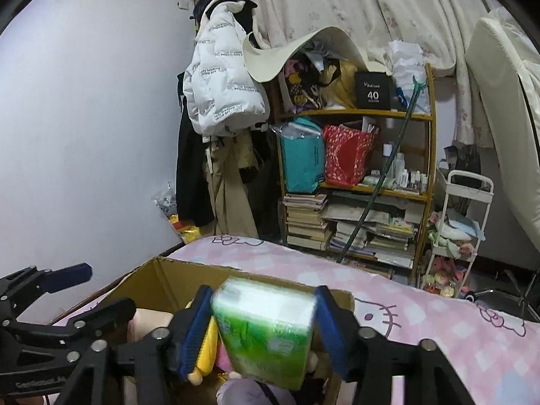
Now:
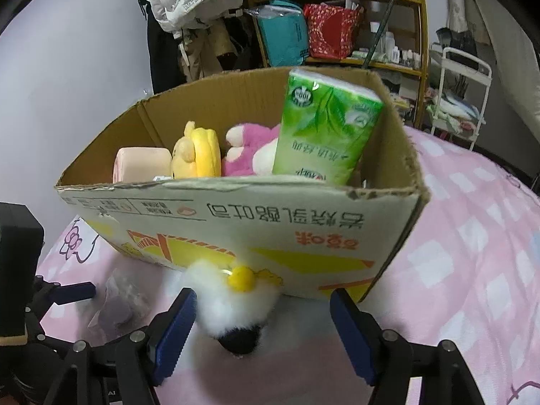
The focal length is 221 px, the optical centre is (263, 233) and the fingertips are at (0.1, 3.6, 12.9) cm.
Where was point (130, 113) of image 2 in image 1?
[147, 266]
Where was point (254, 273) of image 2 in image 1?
out of view
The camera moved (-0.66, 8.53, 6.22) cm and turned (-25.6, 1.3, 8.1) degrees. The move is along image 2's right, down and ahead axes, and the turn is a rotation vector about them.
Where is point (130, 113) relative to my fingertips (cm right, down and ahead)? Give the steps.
Same point in image 1: (147, 266)
Lens distortion: too large to triangulate
Depth by eye ≈ 18.5 cm
Right of the camera ≈ -14.8 cm
Down from the camera ≈ -13.3 cm
Offset = (right, down, depth) - fingertips = (-14.8, -13.3, 18.5) - (0.1, 3.6, 12.9) = (-14.9, -16.9, 5.6) cm
Would the fingertips close on that exact spot? no
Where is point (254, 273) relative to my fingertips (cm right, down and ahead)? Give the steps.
Same point in image 1: out of view, so can't triangulate
Depth by eye ≈ 12.3 cm
Right of the camera = (x - centre x) × depth / focal length = (254 - 263) × 12.3 / 221 = -0.5 cm
Down from the camera = (y - centre y) × depth / focal length = (273 - 233) × 12.3 / 221 = 2.2 cm
Offset = (right, down, depth) - fingertips = (-0.5, 2.2, 12.3) - (0.1, 3.6, 12.9) = (-0.6, -1.4, -0.6) cm
Would the fingertips close on that exact spot? maybe
